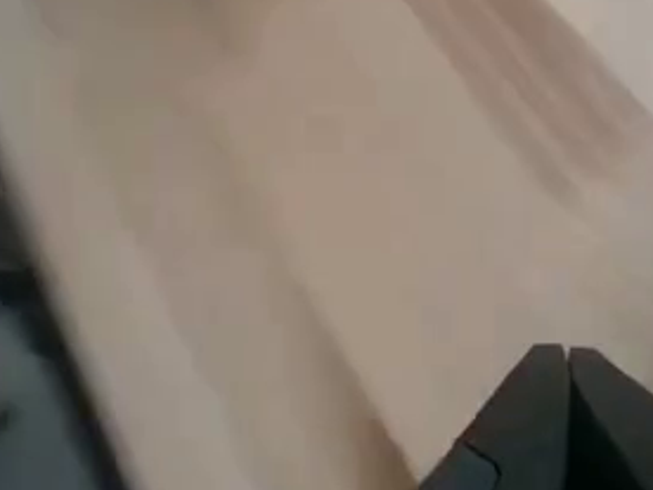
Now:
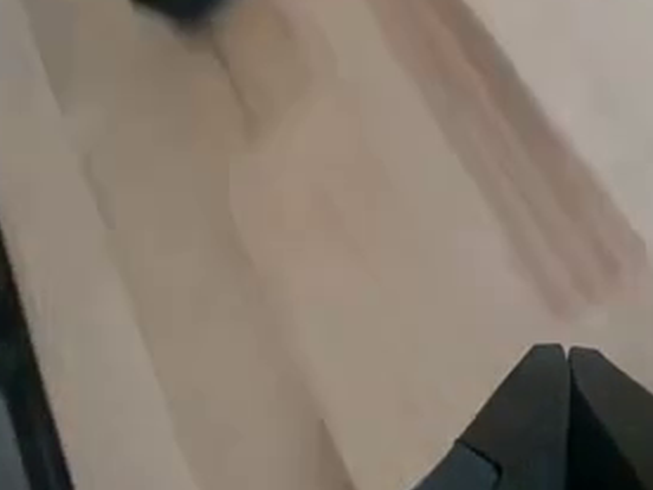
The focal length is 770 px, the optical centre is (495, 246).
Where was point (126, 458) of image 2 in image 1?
[152, 399]
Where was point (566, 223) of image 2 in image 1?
[556, 96]
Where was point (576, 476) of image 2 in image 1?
on the gripper
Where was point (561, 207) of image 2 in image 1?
[549, 78]
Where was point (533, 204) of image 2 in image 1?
[519, 81]
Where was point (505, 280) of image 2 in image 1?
[497, 167]
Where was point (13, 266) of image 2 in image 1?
[28, 224]
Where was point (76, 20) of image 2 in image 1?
out of view
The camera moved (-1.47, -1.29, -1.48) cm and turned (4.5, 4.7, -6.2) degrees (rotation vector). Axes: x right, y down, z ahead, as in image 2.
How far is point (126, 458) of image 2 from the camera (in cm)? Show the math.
In image 1: (152, 399)
Lens distortion: small
With the camera's turn undone = (152, 399) rotated by (-4.5, -4.7, 6.2) degrees = (47, 427)
Shift in x = 47 - 126 = -79 px
Pixels from centre = 47 - 495 = -448 px
Depth = (focal length × move right - pixels from centre × move ahead) / shift = (770 × (-1.47) - (-448) × (-1.48)) / (-79) = (-1131.9 - 663.04) / (-79) = -1794.94 / (-79) = 22.7 cm
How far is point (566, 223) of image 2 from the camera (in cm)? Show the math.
In image 1: (556, 96)
Lens distortion: small
With the camera's turn undone = (556, 96) rotated by (-4.5, -4.7, 6.2) degrees = (505, 162)
Shift in x = 505 - 566 = -61 px
Pixels from centre = 505 - 495 = 10 px
Depth = (focal length × move right - pixels from centre × move ahead) / shift = (770 × (-1.47) - 10 × (-1.48)) / (-61) = (-1131.9 - (-14.8)) / (-61) = -1117.1 / (-61) = 18.3 cm
